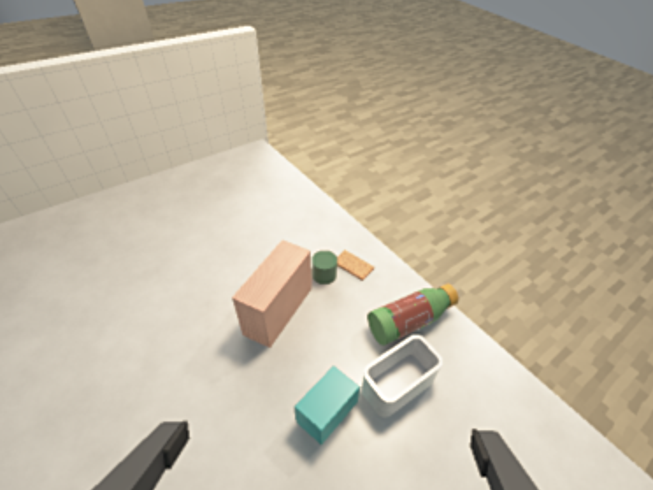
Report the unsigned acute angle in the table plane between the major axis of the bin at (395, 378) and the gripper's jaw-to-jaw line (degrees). 38
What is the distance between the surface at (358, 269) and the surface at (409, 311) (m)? 0.117
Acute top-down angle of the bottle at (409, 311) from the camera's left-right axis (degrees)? 26
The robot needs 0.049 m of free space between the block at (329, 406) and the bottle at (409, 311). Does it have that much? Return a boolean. true
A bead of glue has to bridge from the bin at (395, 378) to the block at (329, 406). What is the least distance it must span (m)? 0.010
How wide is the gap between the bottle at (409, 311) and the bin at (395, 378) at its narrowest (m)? 0.015
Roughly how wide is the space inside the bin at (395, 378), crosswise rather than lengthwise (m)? 0.040
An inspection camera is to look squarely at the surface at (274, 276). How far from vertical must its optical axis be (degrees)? 1
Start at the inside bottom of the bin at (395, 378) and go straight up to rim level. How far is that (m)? 0.040
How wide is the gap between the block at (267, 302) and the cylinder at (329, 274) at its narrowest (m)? 0.013
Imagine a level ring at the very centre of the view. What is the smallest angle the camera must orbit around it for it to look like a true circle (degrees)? 45
